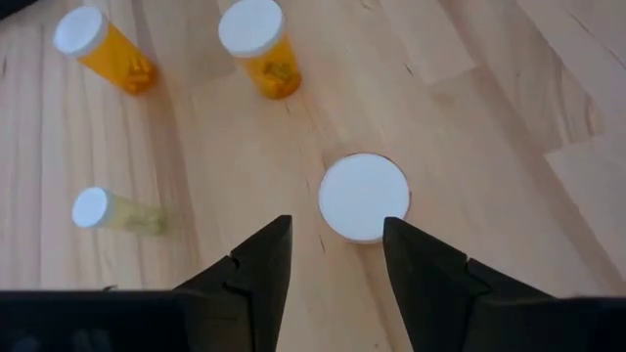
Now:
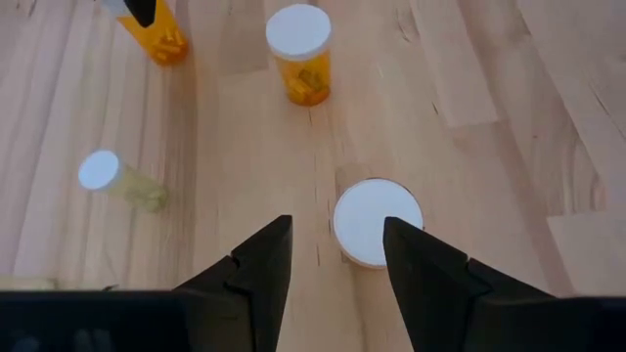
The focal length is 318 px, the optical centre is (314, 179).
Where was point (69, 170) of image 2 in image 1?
[72, 213]
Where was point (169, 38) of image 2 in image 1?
[136, 68]
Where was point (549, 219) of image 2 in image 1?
[547, 155]
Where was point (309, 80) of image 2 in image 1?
[276, 72]
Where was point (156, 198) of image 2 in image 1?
[156, 222]
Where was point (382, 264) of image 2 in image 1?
[377, 237]
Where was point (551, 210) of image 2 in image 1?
[547, 145]
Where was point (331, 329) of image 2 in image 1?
[349, 311]
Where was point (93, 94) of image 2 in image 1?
[77, 136]
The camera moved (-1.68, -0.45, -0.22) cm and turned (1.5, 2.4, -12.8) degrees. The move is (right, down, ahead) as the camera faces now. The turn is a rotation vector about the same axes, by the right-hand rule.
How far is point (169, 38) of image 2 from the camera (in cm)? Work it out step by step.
Same point in image 1: (136, 68)
Lens distortion: small
With the camera's turn undone = (136, 68) rotated by (-1.5, -2.4, 12.8) degrees = (149, 36)
Disparity in x = 149 − 169 = -20 px
Pixels from centre = 149 − 314 = -165 px
Depth = (focal length × move right − pixels from centre × move ahead) / disparity = (318 × (-1.68) − (-165) × (-0.22)) / (-20) = (-534.24 − 36.3) / (-20) = -570.54 / (-20) = 28.5 cm
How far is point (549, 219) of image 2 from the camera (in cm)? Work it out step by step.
Same point in image 1: (547, 155)
Lens distortion: small
With the camera's turn undone = (547, 155) rotated by (-1.5, -2.4, 12.8) degrees = (526, 213)
Disparity in x = 526 − 549 = -23 px
Pixels from centre = 526 − 314 = 212 px
Depth = (focal length × move right − pixels from centre × move ahead) / disparity = (318 × (-1.68) − 212 × (-0.22)) / (-23) = (-534.24 − (-46.64)) / (-23) = -487.6 / (-23) = 21.2 cm
